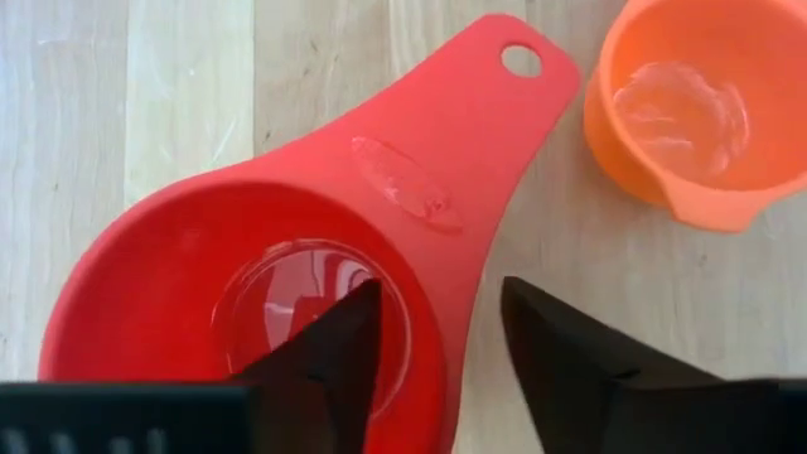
Approach-axis distance from fingertips to the orange cup seen at (696, 95), please. In centimetres, please. Answer: 3.4 cm
What's the horizontal offset of the orange cup seen at (696, 95) from the tool tip in this view? In centimetres, please. Answer: right by 7.8 cm
